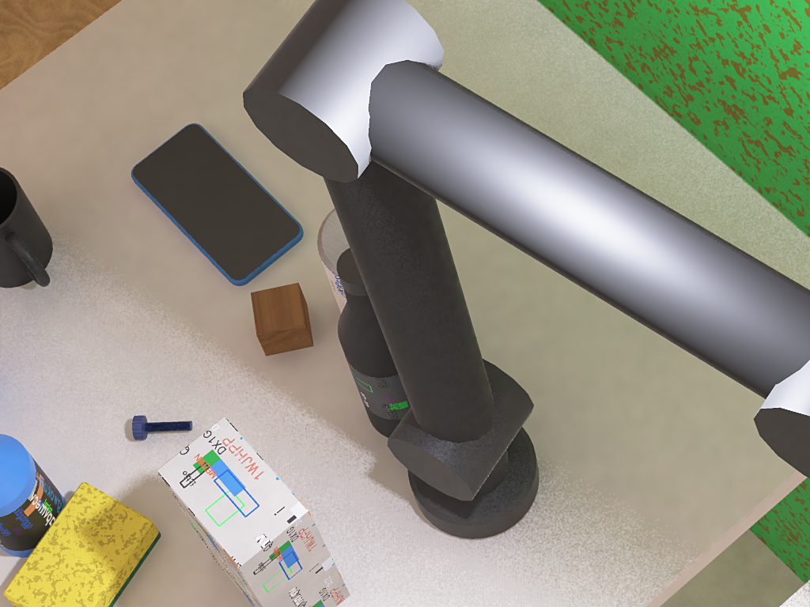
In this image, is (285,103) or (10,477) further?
(10,477)

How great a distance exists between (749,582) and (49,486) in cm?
114.9

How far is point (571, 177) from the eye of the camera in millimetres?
973

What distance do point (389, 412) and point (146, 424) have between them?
203 millimetres

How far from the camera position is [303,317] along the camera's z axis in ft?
5.05

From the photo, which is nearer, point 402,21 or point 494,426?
point 402,21

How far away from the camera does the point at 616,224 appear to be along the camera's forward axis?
0.96m

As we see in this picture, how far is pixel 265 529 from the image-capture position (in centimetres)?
131.5

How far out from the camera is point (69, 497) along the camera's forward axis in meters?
1.54

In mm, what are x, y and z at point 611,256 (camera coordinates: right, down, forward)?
(101, -23, 961)

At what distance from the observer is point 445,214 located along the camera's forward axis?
1.61 meters

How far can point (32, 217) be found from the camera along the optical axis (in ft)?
5.24

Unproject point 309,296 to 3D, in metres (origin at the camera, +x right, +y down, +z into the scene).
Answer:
(-0.077, -0.005, 1.592)

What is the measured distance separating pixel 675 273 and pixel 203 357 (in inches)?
27.31

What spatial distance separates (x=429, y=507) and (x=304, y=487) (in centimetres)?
11.2

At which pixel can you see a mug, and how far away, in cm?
(21,237), 158.6 cm

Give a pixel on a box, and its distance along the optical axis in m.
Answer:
(252,522), 1.318 m

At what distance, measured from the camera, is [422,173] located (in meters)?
1.00

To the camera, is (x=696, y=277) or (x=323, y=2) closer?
(x=696, y=277)
